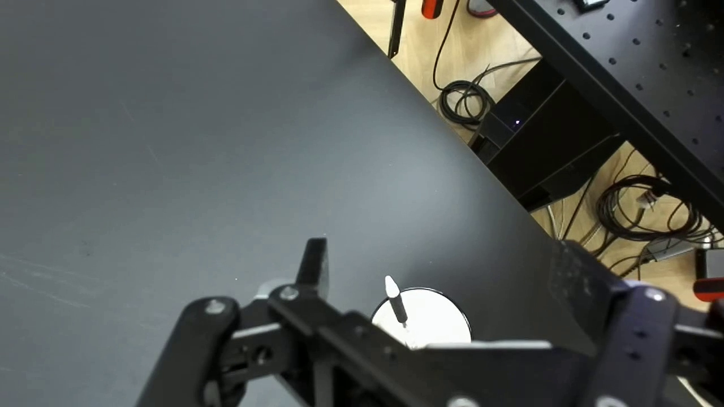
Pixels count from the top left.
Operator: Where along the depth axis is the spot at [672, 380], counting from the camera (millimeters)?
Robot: Looks like 441 mm.
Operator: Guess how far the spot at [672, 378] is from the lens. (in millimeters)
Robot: 441 mm from the camera.
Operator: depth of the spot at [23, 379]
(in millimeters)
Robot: Around 429 mm.
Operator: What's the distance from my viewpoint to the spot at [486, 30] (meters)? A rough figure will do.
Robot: 1.44 m.
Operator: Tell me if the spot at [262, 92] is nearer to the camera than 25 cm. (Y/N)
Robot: N.
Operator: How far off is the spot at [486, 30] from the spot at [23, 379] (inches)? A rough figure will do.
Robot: The distance is about 59 in.
